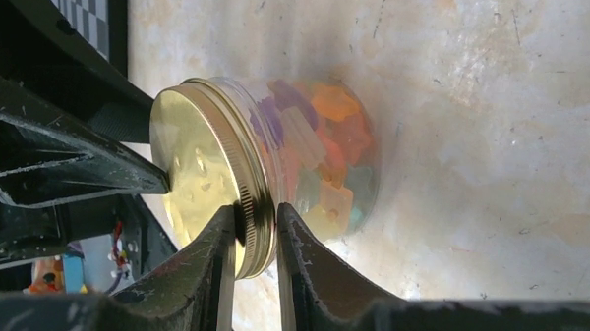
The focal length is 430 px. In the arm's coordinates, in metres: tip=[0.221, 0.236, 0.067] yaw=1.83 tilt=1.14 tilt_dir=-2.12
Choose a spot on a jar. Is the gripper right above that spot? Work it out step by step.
Jar: pixel (262, 144)
Spot straight below the gripper: (264, 210)
Offset right in the picture ≈ -0.001 m
Offset up in the picture ≈ 0.023 m
Picture right, in the arm's axes = (cos(yaw), sin(yaw)) = (cos(1.83), sin(1.83)) = (-0.256, 0.967)
Picture up, in the arm's axes = (-sin(yaw), cos(yaw)) = (-0.967, -0.256)
Move = offset right × picture right + offset up × picture up = -0.001 × (-0.256, 0.967) + 0.023 × (-0.967, -0.256) = (-0.022, -0.007) m
Goal = tip + move = (0.221, 0.236) + (-0.022, -0.007) = (0.199, 0.229) m
Length of the move = √((-0.022)² + (-0.007)²) = 0.023 m
Lined up (within 0.02 m)? 0.023 ≥ 0.02, so no
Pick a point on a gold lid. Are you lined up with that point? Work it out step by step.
Gold lid: pixel (204, 144)
Spot straight below the gripper: (264, 210)
Offset right in the picture ≈ -0.022 m
Offset up in the picture ≈ 0.021 m
Picture right, in the arm's axes = (cos(yaw), sin(yaw)) = (cos(1.83), sin(1.83)) = (-0.256, 0.967)
Picture up, in the arm's axes = (-sin(yaw), cos(yaw)) = (-0.967, -0.256)
Move = offset right × picture right + offset up × picture up = -0.022 × (-0.256, 0.967) + 0.021 × (-0.967, -0.256) = (-0.015, -0.027) m
Goal = tip + move = (0.221, 0.236) + (-0.015, -0.027) = (0.206, 0.209) m
Length of the move = √((-0.015)² + (-0.027)²) = 0.031 m
Lined up (within 0.02 m)? 0.031 ≥ 0.02, so no
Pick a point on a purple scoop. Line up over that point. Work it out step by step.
Purple scoop: pixel (291, 98)
Spot straight below the gripper: (264, 210)
Offset right in the picture ≈ -0.014 m, ignoring height (the point only appears right of the landing spot because of the viewpoint)
Offset up in the picture ≈ 0.039 m
Picture right, in the arm's axes = (cos(yaw), sin(yaw)) = (cos(1.83), sin(1.83)) = (-0.256, 0.967)
Picture up, in the arm's axes = (-sin(yaw), cos(yaw)) = (-0.967, -0.256)
Move = offset right × picture right + offset up × picture up = -0.014 × (-0.256, 0.967) + 0.039 × (-0.967, -0.256) = (-0.034, -0.024) m
Goal = tip + move = (0.221, 0.236) + (-0.034, -0.024) = (0.187, 0.212) m
Length of the move = √((-0.034)² + (-0.024)²) = 0.042 m
Lined up already (within 0.02 m)? 0.042 ≥ 0.02, so no
